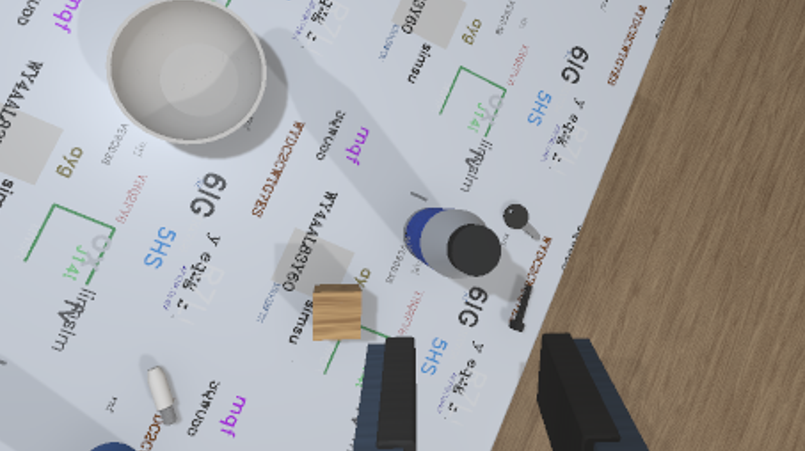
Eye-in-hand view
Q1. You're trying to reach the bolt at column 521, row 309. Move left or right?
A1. right

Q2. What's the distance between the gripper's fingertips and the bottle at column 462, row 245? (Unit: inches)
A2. 6.1

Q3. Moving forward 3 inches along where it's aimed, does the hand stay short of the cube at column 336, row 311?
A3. yes

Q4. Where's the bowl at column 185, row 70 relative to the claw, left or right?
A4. left

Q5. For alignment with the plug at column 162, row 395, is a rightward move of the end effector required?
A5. no

